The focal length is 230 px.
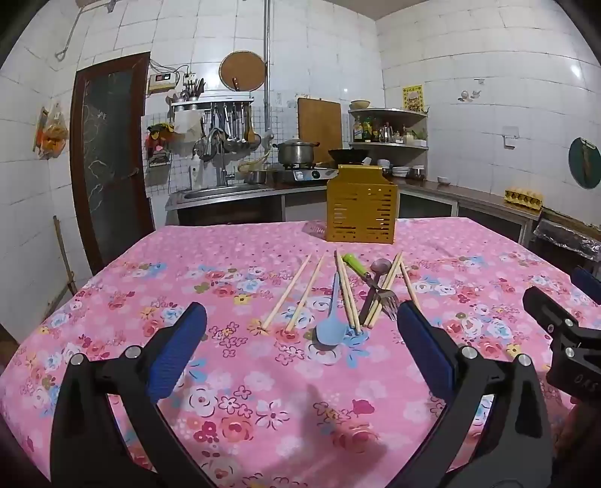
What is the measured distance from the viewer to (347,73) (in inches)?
69.82

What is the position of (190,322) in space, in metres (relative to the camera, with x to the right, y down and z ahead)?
(-0.048, 0.036, 0.088)

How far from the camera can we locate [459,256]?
39.2cm

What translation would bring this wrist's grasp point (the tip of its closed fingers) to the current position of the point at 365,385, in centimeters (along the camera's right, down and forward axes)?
(5.7, 9.3, 3.7)

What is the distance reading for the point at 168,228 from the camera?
0.632 m

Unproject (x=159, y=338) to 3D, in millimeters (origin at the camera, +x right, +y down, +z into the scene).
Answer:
(-53, 38, 70)

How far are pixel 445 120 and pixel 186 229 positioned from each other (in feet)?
6.900

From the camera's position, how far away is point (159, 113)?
1214mm

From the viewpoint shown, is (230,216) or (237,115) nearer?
(230,216)

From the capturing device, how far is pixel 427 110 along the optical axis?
5.462ft

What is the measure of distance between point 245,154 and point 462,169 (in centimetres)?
176.6

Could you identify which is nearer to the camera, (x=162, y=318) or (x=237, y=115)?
(x=162, y=318)

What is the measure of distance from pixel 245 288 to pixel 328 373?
7.31 inches

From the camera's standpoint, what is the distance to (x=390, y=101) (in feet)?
6.551

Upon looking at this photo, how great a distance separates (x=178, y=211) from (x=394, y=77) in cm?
236.0

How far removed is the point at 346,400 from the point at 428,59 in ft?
8.203

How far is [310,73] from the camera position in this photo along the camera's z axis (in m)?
1.624

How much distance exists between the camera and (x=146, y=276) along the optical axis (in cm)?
35.1

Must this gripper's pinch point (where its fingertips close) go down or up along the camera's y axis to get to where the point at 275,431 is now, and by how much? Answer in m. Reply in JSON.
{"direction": "down", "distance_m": 0.109}

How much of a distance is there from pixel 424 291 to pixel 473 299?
0.082 m

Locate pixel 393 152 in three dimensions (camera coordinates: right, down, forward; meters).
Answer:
(0.929, -0.862, 2.066)

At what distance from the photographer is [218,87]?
1.347 m

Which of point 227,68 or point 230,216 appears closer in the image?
point 230,216

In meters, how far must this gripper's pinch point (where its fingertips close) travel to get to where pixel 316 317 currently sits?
0.149

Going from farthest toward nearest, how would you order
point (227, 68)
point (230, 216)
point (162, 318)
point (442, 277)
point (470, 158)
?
point (470, 158), point (227, 68), point (230, 216), point (442, 277), point (162, 318)

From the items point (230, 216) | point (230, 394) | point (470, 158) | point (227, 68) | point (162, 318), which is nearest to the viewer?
point (230, 394)

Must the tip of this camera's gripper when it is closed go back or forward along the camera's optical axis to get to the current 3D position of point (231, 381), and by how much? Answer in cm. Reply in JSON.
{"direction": "forward", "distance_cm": 4.4}
